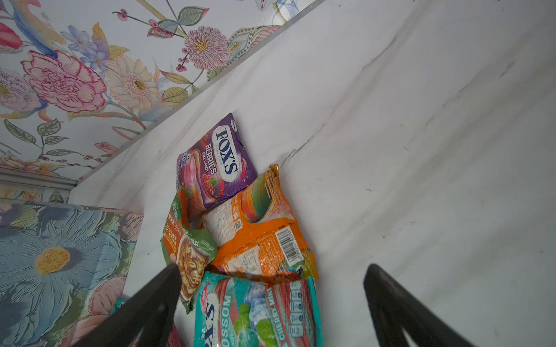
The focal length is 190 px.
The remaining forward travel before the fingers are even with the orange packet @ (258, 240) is 10 cm.
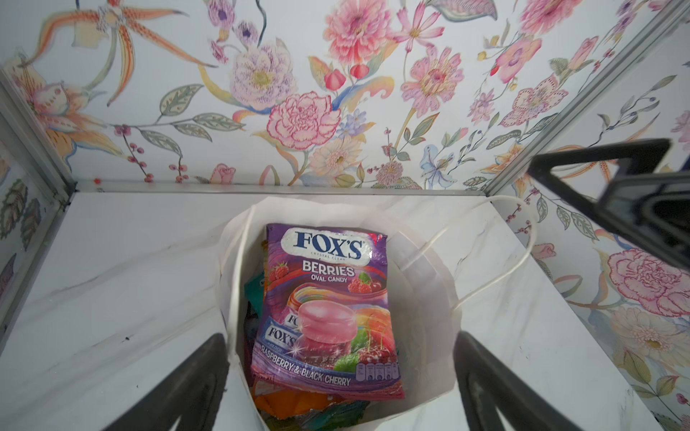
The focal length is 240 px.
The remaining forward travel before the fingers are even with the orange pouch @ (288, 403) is 6 cm.
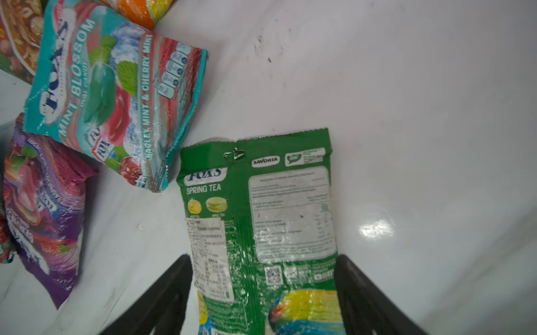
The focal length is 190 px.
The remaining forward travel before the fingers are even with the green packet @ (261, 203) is 5 cm.
